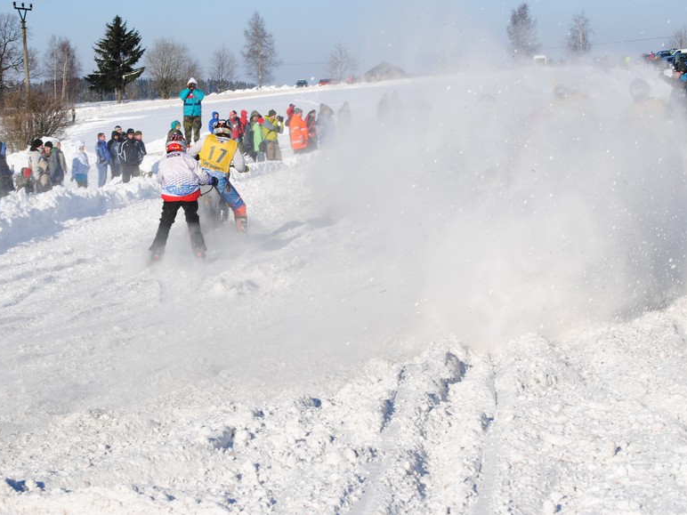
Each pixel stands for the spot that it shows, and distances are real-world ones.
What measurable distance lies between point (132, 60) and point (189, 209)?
7195cm

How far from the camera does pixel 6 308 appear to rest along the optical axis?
878 centimetres

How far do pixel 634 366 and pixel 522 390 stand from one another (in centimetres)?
103

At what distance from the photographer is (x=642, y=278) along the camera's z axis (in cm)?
791

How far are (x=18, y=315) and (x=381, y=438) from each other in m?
5.22

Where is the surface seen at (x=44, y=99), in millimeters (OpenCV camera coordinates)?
(-12125, -6433, 31391)

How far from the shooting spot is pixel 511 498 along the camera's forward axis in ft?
13.6

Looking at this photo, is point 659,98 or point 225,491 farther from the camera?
point 659,98

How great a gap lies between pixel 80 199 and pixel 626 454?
12.9 m

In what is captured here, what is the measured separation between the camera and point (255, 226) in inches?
518

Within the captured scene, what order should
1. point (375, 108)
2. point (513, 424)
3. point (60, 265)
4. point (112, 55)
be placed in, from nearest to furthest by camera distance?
1. point (513, 424)
2. point (60, 265)
3. point (375, 108)
4. point (112, 55)

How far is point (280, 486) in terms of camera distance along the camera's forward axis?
4.36 meters

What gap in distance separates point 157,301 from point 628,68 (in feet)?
24.6

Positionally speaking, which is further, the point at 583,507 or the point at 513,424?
the point at 513,424

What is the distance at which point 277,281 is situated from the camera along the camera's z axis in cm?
959

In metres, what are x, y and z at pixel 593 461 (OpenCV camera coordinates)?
(1.44, 1.18, 4.47)

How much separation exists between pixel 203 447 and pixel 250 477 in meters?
0.45

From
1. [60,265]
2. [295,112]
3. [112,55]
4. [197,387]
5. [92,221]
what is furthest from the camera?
[112,55]

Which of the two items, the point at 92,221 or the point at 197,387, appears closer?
the point at 197,387

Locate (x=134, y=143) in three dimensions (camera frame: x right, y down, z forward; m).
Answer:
(-5.54, -3.02, 20.52)

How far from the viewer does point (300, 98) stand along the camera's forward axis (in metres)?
48.8

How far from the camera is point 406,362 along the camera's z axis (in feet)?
21.5

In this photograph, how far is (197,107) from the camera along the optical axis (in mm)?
20531
